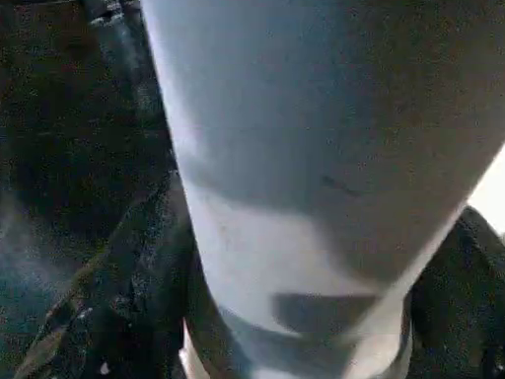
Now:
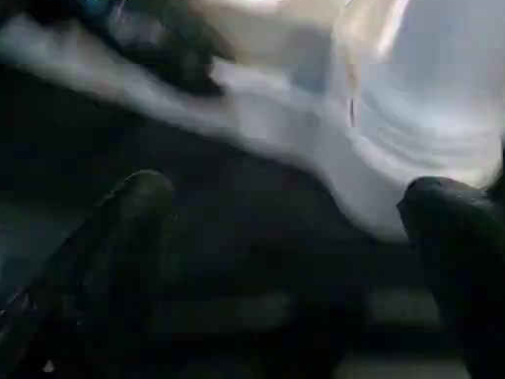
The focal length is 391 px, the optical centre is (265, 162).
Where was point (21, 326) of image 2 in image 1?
on the gripper
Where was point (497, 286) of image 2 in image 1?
on the gripper
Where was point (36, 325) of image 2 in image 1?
on the gripper
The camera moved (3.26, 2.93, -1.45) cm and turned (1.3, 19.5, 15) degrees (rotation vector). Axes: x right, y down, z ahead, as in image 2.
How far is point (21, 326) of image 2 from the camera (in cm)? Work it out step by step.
In image 1: it moves with the camera, so can't triangulate
Depth by eye ≈ 5.5 cm
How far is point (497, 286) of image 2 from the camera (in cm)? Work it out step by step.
In image 1: it moves with the camera, so can't triangulate
Depth by eye ≈ 7.8 cm
